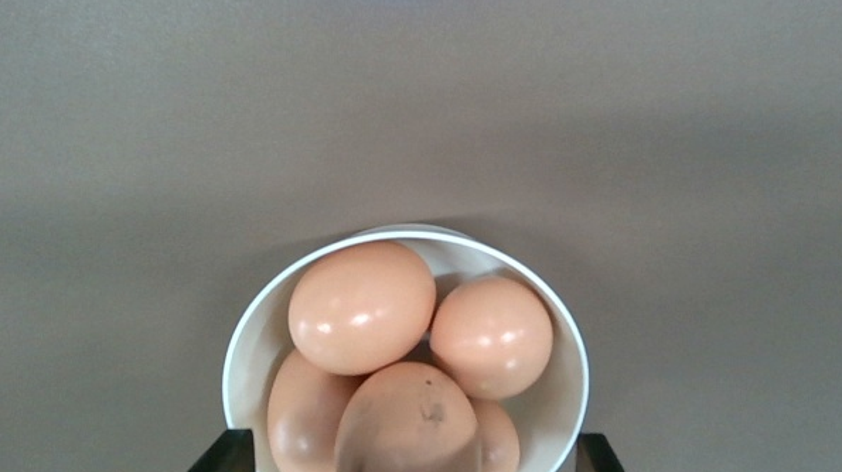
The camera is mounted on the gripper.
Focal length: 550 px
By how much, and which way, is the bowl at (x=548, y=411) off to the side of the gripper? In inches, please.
right by 2 inches
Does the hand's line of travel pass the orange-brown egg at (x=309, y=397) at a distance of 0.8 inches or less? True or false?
false
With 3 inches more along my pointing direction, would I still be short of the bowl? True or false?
false
